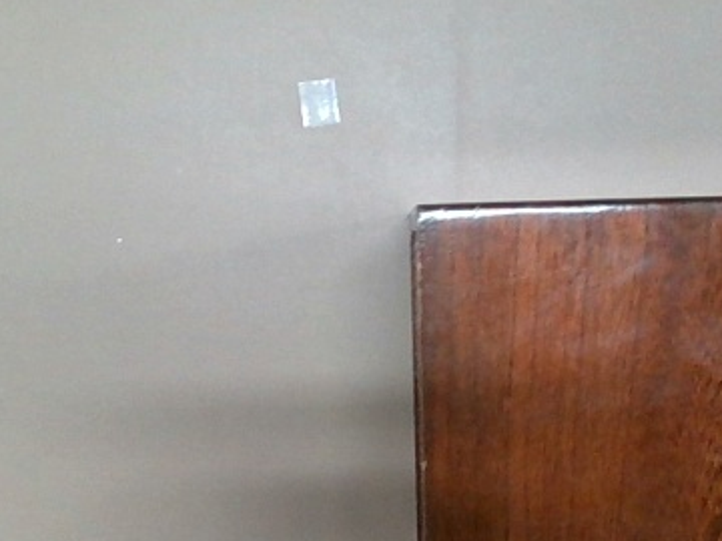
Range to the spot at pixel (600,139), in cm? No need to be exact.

53 cm.

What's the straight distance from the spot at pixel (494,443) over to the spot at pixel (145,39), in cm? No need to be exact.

36 cm.

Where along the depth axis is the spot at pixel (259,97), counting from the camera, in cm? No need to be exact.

53 cm.

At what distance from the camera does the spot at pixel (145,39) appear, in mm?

534 mm.

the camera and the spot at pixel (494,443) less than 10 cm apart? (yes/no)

No.

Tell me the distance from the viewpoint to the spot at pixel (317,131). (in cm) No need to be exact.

53 cm.

